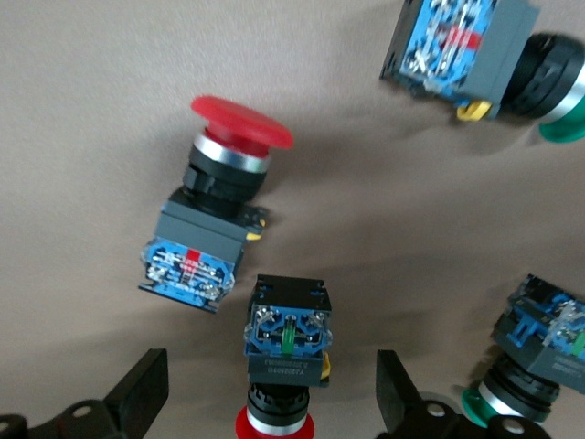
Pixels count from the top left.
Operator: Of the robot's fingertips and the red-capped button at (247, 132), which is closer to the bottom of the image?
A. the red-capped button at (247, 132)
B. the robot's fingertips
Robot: B
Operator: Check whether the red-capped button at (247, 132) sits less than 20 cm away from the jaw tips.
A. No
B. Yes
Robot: B
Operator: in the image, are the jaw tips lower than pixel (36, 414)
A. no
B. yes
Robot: A
